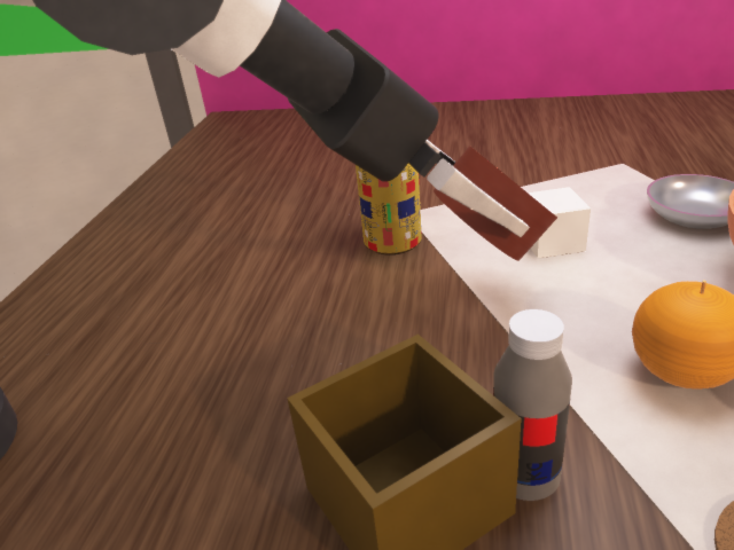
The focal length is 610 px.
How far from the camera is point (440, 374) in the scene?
39.4cm

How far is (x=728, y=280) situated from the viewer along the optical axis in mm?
575

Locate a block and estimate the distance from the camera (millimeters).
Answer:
[565,226], 619 millimeters

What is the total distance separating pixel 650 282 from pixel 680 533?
27.5 cm

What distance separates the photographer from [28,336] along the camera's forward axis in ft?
1.987

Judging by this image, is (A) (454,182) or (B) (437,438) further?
(B) (437,438)

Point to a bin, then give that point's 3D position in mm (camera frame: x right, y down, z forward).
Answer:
(398, 437), at (23, 118, 442)

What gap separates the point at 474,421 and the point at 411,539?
3.22 inches

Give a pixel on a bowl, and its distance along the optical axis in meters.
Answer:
[692, 199], 0.700 meters

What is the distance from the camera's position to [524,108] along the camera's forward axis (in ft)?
3.411

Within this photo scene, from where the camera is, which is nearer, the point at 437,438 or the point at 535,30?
the point at 437,438

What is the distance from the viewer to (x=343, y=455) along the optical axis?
333mm

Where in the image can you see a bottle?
(536, 398)

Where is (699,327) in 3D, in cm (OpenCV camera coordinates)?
(23.0, 3.6, 42.3)

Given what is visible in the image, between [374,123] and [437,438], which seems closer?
[374,123]

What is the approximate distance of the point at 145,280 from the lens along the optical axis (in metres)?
0.676

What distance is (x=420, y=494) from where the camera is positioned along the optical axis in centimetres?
32.1

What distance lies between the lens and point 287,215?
0.777 meters

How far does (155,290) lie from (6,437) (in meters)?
0.220

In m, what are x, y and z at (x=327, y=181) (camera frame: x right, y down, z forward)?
(-0.056, -0.131, 0.857)

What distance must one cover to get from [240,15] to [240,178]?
600mm
